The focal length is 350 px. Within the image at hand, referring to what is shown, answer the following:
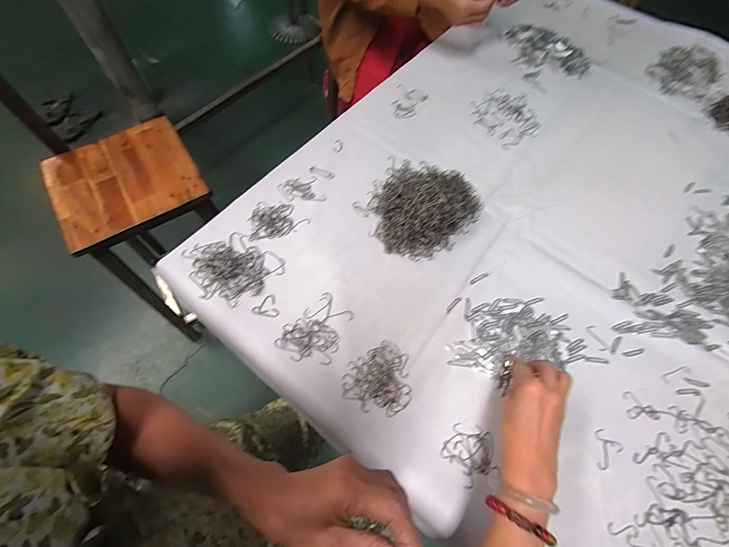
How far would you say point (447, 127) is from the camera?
67.9 centimetres

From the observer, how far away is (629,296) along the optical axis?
535mm

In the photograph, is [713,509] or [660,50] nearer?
[713,509]

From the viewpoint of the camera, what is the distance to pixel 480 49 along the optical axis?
2.651ft

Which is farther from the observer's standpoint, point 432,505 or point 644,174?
point 644,174

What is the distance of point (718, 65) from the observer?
0.786 meters

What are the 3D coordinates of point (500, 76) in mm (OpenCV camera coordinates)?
(296, -429, 757)

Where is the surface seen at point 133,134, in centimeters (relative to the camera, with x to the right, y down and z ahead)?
(-55.5, -33.3, 83.5)

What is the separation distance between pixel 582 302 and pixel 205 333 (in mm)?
1156

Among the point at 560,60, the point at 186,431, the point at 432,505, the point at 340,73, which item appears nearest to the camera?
the point at 186,431

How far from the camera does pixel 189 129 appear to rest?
132.3 cm

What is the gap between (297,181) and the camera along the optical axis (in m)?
0.608

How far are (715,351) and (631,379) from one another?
0.138m

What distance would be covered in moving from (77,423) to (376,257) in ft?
1.320

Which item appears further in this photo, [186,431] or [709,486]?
[709,486]

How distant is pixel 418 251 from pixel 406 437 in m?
0.271

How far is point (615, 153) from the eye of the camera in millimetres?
666

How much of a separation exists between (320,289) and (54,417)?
32.6 centimetres

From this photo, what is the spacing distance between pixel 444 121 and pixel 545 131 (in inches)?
7.87

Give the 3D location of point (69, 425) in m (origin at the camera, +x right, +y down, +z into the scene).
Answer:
(-0.205, 0.105, 0.241)

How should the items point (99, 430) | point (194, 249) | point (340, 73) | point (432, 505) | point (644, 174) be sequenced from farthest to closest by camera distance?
point (340, 73), point (644, 174), point (194, 249), point (432, 505), point (99, 430)

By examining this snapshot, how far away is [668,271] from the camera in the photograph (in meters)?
0.558

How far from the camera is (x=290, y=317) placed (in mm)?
497
